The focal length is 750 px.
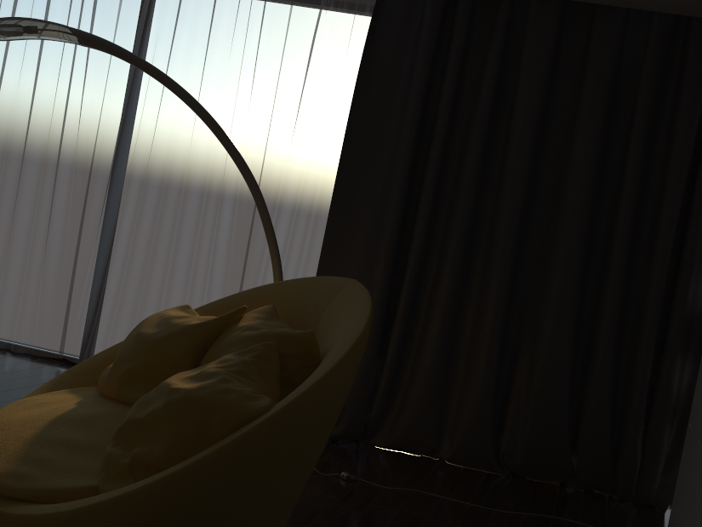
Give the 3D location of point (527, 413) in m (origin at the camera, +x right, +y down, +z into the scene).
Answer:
(0.94, 0.80, 3.93)

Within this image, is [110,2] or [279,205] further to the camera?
[110,2]

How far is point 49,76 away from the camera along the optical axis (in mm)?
4901

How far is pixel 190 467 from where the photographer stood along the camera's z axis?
180 cm

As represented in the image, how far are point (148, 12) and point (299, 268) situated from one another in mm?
1816

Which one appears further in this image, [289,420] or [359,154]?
[359,154]

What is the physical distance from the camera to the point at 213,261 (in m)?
4.60

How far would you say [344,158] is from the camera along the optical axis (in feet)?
13.3

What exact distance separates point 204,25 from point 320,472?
2.78 meters

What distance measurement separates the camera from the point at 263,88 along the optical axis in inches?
181

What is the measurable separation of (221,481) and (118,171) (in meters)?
3.31

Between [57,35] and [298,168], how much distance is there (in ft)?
5.54

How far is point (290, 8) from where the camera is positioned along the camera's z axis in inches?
178

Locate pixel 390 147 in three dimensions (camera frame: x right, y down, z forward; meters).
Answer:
(0.22, -0.63, 4.04)

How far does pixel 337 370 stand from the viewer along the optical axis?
2.03 metres

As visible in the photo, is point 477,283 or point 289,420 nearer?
point 289,420

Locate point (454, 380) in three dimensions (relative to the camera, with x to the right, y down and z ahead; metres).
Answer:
(0.57, 0.64, 4.08)

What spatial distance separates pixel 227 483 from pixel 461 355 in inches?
94.1

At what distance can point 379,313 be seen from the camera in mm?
4000

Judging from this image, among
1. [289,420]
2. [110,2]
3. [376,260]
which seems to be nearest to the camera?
[289,420]

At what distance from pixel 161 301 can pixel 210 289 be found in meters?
0.37

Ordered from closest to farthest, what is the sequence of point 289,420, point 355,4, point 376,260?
point 289,420, point 376,260, point 355,4

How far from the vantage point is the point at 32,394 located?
2879 millimetres
